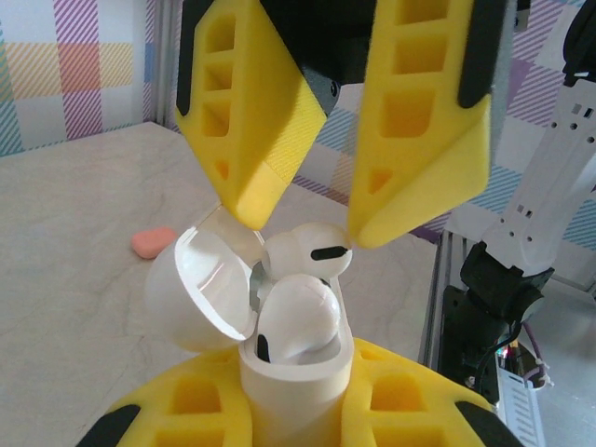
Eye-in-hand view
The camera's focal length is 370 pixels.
**Question:** Find the depth of the spot at pixel x=573, y=331.
**Answer:** around 23 inches

**Question:** what is distance between the spot at pixel x=171, y=119 and the spot at pixel x=573, y=331
**Answer:** around 37 inches

**Question:** Measure the spot at pixel x=502, y=17 to the spot at pixel x=305, y=379, straight line.
**Answer:** around 3 inches

**Question:** How far does the camera sit from the spot at pixel x=392, y=229?
**Answer:** around 3 inches

**Question:** Okay, how far behind the spot at pixel x=502, y=17 does the spot at pixel x=171, y=119 sit?
**Answer:** around 34 inches

**Question:** How far does the camera sit from the spot at pixel x=140, y=247?
**Answer:** around 19 inches

**Question:** Could you estimate how far the spot at pixel x=202, y=74 is from the camera?
**Answer:** around 4 inches

